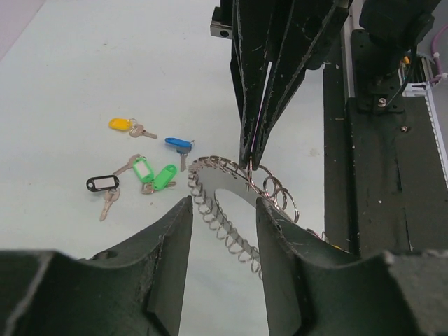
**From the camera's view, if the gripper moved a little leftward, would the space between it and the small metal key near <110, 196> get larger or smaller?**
smaller

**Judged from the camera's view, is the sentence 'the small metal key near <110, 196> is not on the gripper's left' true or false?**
false

